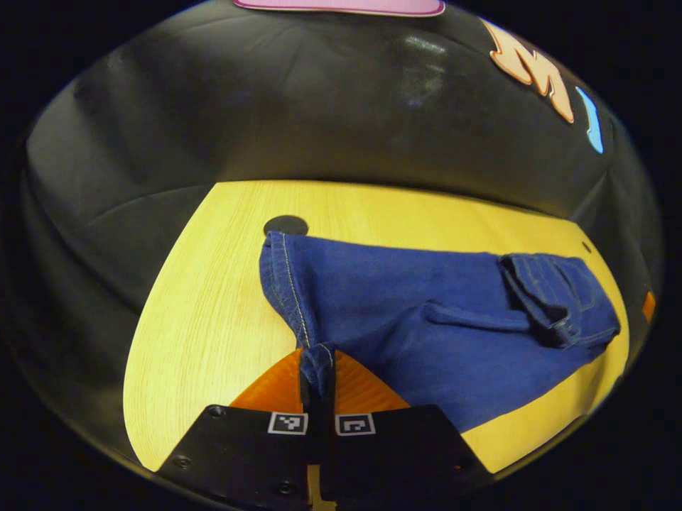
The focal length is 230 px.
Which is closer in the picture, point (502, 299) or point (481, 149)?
point (502, 299)

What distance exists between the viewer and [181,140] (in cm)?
23.2

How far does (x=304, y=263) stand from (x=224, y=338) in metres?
0.108

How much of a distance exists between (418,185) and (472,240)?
14.9 cm

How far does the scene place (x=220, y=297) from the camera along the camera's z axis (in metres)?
0.195

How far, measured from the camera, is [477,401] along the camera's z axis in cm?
12.4

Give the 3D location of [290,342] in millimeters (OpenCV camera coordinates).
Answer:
(-40, 81, 170)

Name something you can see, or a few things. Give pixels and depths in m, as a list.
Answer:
- pinched jeans (437, 312): 0.184 m

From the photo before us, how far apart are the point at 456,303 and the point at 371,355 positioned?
0.357ft

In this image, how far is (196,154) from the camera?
26.3cm

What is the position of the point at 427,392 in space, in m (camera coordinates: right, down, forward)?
(0.068, 0.116, 0.134)

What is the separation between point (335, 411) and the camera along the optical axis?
0.237 feet

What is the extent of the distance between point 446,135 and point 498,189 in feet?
0.657

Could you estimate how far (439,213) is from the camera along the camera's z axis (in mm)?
344

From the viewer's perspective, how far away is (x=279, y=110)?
23.4cm

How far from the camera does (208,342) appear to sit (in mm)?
159

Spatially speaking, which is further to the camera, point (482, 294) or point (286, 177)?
point (286, 177)

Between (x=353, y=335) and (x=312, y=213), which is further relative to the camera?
(x=312, y=213)
